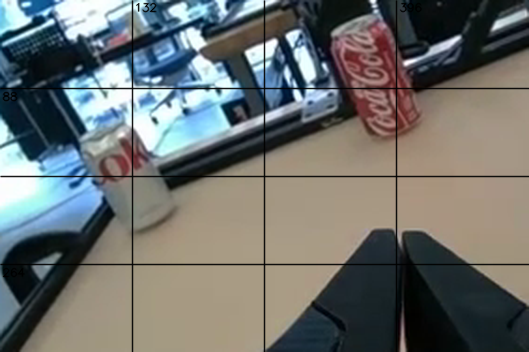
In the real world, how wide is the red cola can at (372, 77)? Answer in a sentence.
The span of the red cola can at (372, 77) from edge to edge is 6.7 cm.
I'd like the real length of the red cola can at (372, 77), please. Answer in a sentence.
From one end to the other, the red cola can at (372, 77) is roughly 13.8 cm.
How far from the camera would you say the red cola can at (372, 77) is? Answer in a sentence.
Looking through the camera, the red cola can at (372, 77) is about 66.6 cm away.
